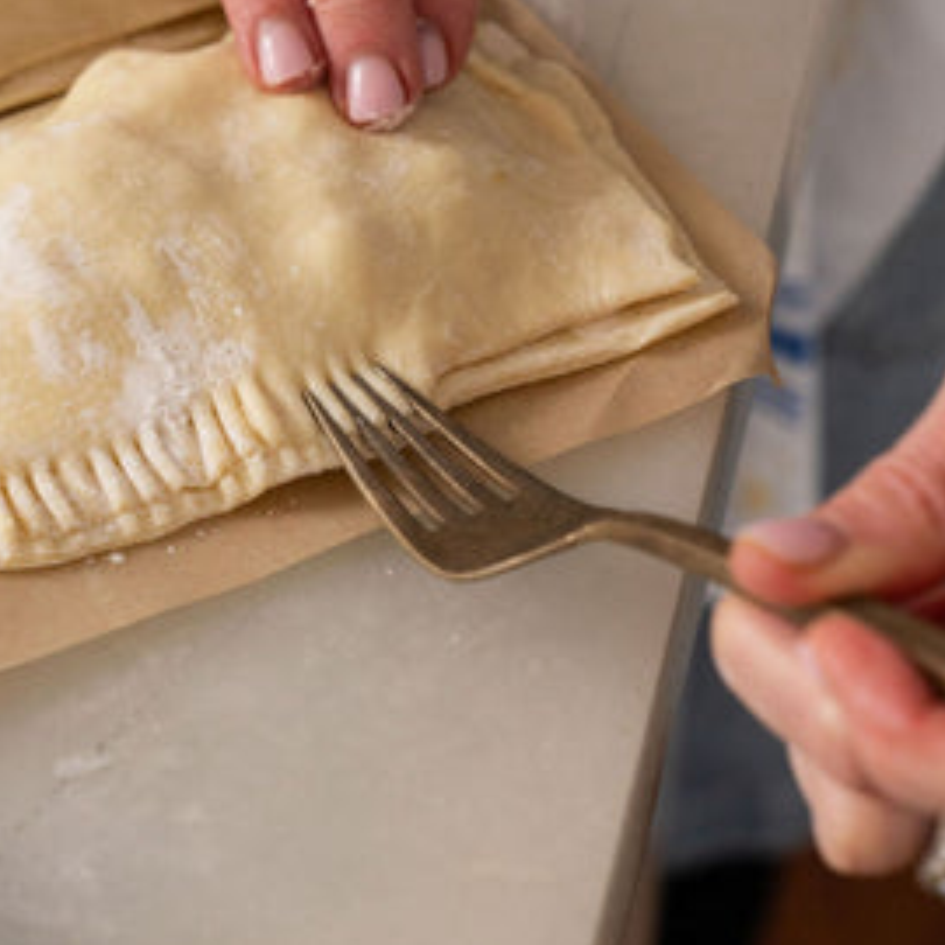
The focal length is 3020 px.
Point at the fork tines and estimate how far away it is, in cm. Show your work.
Position in the image: (407, 449)
Edges: (306, 393), (498, 502)
Apparent size = sqrt((498 - 306)^2 + (502 - 393)^2) = 221 px
Physical size: about 3.2 cm
Depth = focal length * physical size / apparent size = 3020 * 3.2 / 221 = 43.7 cm
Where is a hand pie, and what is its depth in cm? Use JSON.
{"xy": [222, 281], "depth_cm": 44.7}
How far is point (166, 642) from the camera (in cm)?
42.6
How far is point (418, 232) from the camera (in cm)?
45.4
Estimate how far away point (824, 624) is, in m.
0.37
